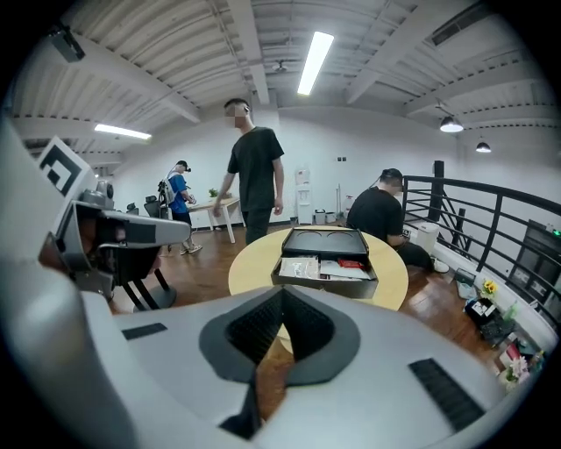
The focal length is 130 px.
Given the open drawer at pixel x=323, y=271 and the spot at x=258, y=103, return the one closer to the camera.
The open drawer at pixel x=323, y=271.
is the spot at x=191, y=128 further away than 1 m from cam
Yes.
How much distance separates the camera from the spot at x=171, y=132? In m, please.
2.384 m.
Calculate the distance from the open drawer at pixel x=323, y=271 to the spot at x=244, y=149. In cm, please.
101.7 cm.
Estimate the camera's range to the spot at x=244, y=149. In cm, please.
94.0 cm.
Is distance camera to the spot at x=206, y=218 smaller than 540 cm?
Yes.
